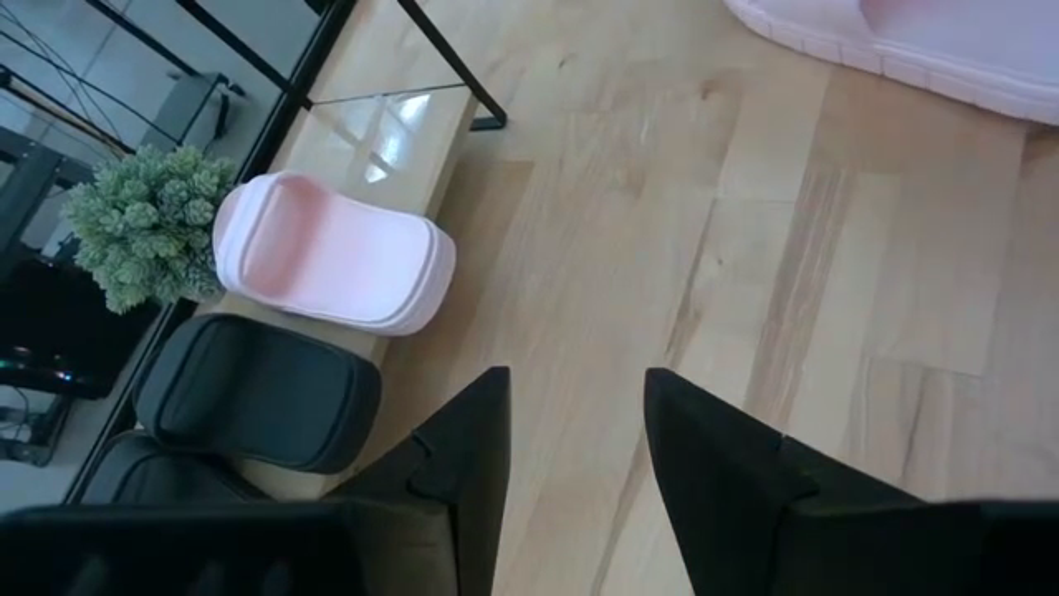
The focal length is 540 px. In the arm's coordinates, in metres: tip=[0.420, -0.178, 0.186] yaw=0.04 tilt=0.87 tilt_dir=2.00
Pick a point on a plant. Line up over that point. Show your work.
Plant: at (141, 214)
Where the gripper would land: (713, 491)
Gap right in the picture ≈ -0.381 m
Gap up in the picture ≈ 0.207 m
Picture right, in the arm's axes = (cos(yaw), sin(yaw)) = (cos(0.04), sin(0.04)) = (0.999, 0.040)
Picture up, in the arm's axes = (-sin(yaw), cos(yaw)) = (-0.040, 0.999)
Move = gap right · picture right + gap up · picture up = -0.381 · (0.999, 0.040) + 0.207 · (-0.040, 0.999) = (-0.389, 0.192) m
New position = tip + move = (0.420, -0.178) + (-0.389, 0.192) = (0.031, 0.014) m
Length of the move = √((-0.389)² + 0.192²) = 0.434 m
Lined up before moving (within 0.02 m)? 0.434 ≥ 0.02, so no
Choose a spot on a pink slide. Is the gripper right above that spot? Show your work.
Pink slide: at (343, 262)
Where the gripper would land: (713, 491)
Gap right in the picture ≈ -0.205 m
Gap up in the picture ≈ 0.145 m
Picture right, in the arm's axes = (cos(yaw), sin(yaw)) = (cos(0.04), sin(0.04)) = (0.999, 0.040)
Picture up, in the arm's axes = (-sin(yaw), cos(yaw)) = (-0.040, 0.999)
Move = gap right · picture right + gap up · picture up = -0.205 · (0.999, 0.040) + 0.145 · (-0.040, 0.999) = (-0.211, 0.137) m
New position = tip + move = (0.420, -0.178) + (-0.211, 0.137) = (0.209, -0.041) m
Length of the move = √((-0.211)² + 0.137²) = 0.252 m
Lined up (within 0.02 m)? 0.252 ≥ 0.02, so no
